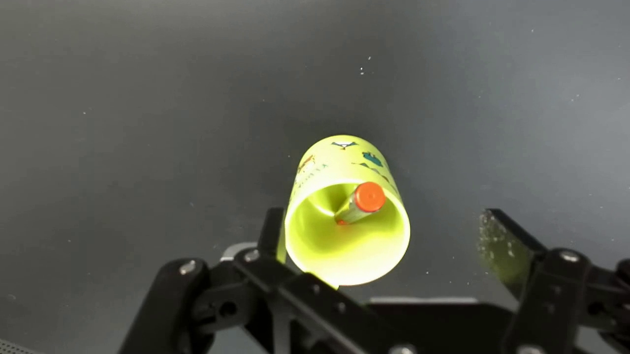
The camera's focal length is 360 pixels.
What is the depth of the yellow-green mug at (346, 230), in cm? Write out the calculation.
Physical size: about 12.2 cm
Endpoints: (313, 145), (366, 282)
Size in the image = sqrt((366 - 313)^2 + (282 - 145)^2) = 147 px
Distance from the camera = focal length * physical size / size in the image = 360 * 12.2 / 147 = 29.9 cm
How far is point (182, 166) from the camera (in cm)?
34.1
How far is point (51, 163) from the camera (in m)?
0.345
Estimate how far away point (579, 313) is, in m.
0.084
